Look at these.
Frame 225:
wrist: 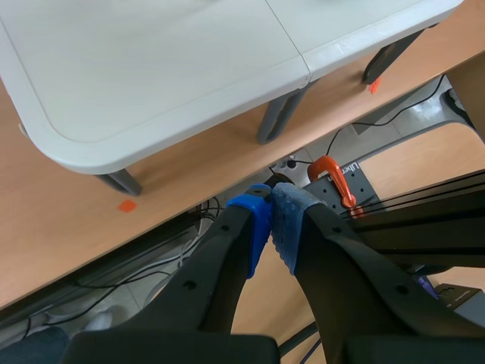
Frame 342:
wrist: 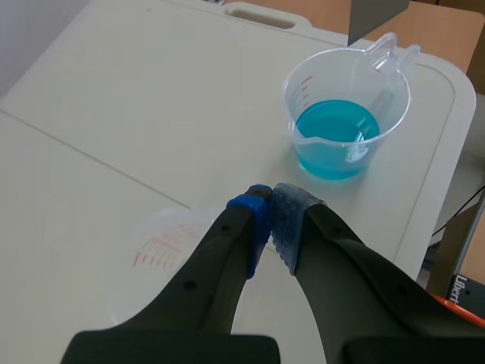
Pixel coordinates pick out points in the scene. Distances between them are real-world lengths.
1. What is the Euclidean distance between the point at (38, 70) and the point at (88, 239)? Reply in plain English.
Straight-line distance, the point at (38, 70) to the point at (88, 239): 28.4 cm.
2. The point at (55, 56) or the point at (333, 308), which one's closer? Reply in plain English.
Between the point at (333, 308) and the point at (55, 56), the one closer to the camera is the point at (333, 308).
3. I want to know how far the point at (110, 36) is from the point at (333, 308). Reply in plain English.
As the crow flies, the point at (110, 36) to the point at (333, 308) is 47.9 cm.
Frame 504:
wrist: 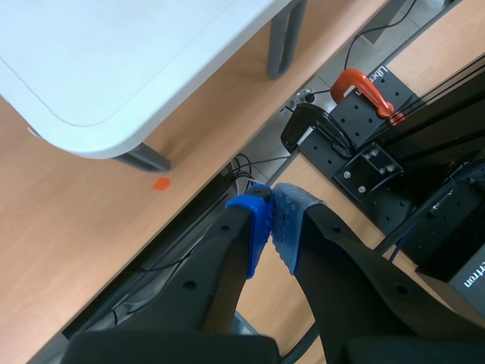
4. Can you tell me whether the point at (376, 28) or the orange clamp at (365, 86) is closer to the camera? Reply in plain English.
Of the two, the point at (376, 28) and the orange clamp at (365, 86), the one nearest the camera is the orange clamp at (365, 86).
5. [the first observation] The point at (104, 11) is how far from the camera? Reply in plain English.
Measured from the camera, the point at (104, 11) is 29.9 cm away.
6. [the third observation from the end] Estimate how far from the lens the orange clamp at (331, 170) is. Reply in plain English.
The distance between the lens and the orange clamp at (331, 170) is 49.9 cm.
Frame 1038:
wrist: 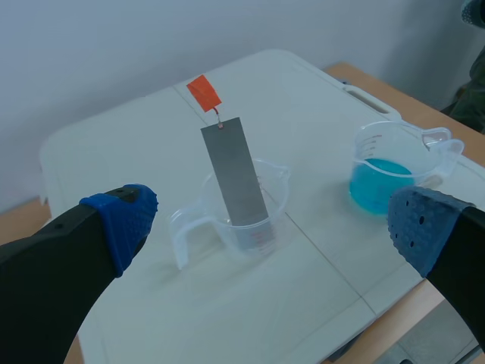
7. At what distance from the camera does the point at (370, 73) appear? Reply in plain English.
In this image, the depth of the point at (370, 73) is roughly 117.4 cm.
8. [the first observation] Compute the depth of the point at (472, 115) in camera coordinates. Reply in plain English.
The distance from the camera to the point at (472, 115) is 104.3 cm.
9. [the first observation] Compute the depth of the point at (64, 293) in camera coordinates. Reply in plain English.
The camera is separated from the point at (64, 293) by 59.0 cm.
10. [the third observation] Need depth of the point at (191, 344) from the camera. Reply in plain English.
The range from the camera to the point at (191, 344) is 4.6 cm.
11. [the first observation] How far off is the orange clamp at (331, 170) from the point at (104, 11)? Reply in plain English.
A string stretched from the point at (104, 11) to the orange clamp at (331, 170) would measure 38.1 cm.
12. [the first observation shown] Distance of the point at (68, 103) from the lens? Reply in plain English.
From where the picture was taken, the point at (68, 103) is about 27.5 cm away.
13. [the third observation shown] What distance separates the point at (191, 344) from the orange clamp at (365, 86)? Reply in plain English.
The distance separating the point at (191, 344) and the orange clamp at (365, 86) is roughly 47.4 cm.
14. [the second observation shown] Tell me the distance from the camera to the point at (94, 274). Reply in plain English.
Seen from the camera, the point at (94, 274) lies at a depth of 29.7 cm.
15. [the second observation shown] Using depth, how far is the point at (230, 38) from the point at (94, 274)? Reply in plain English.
The distance separating the point at (230, 38) and the point at (94, 274) is roughly 32.5 cm.
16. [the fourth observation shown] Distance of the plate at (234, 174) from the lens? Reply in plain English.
The camera's distance to the plate at (234, 174) comes out to 33.4 cm.
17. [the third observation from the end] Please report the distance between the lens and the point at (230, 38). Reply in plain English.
The point at (230, 38) lies at roughly 38.8 cm from the camera.
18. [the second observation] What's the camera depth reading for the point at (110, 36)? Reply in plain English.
Seen from the camera, the point at (110, 36) lies at a depth of 42.7 cm.
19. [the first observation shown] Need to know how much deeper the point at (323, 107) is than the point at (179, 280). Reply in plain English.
Subtracting the depth of the point at (179, 280) from that of the point at (323, 107) gives 49.0 cm.
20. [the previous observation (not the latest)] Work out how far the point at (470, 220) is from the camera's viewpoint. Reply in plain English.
From where the picture was taken, the point at (470, 220) is about 42.7 cm away.
